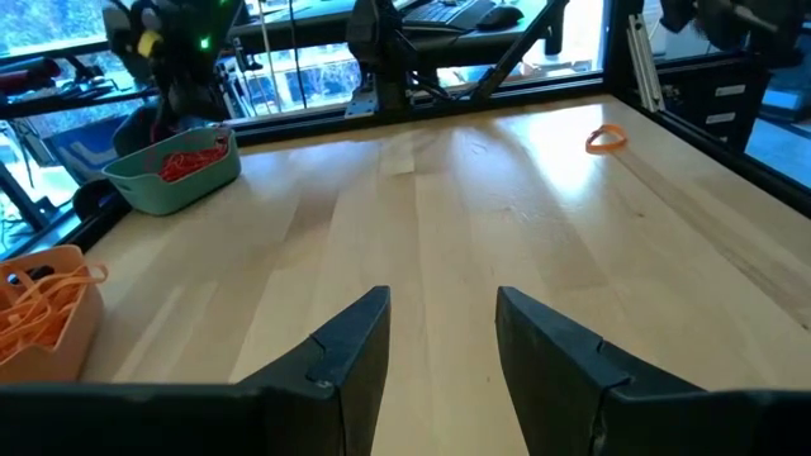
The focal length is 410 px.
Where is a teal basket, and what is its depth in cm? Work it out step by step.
Location: (159, 196)
Edge pixels: (123, 195), (237, 147)
Size in the image = √((237 - 123)² + (195 - 147)²) = 124 px
True size ≈ 14.6 cm
Depth = focal length · true size / size in the image = 410 · 14.6 / 124 = 48.3 cm
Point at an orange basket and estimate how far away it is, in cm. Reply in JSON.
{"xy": [52, 304], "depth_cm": 32.0}
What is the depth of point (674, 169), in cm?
42.6
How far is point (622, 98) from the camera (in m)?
0.620
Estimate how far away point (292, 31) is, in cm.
90.1
